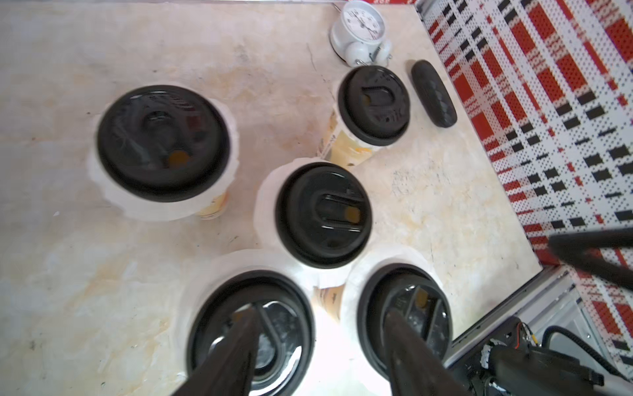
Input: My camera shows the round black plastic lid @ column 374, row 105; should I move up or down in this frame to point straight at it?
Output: up
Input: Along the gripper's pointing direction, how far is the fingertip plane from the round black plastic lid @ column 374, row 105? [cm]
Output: around 18.8 cm
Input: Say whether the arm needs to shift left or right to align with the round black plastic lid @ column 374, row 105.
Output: right
